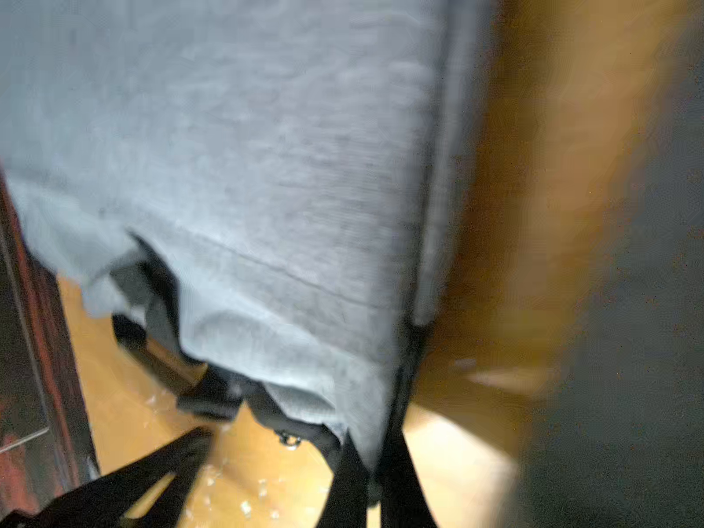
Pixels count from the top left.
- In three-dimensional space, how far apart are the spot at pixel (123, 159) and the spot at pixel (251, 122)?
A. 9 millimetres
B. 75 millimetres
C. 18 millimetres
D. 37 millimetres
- B.
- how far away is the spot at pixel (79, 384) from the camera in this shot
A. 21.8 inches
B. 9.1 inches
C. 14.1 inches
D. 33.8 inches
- A.
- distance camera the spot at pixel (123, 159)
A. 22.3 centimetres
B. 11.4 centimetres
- B.
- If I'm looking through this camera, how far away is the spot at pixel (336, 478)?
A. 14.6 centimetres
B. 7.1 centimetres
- B.
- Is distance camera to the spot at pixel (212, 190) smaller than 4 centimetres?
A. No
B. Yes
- A.
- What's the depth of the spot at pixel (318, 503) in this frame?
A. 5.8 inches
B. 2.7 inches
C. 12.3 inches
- A.
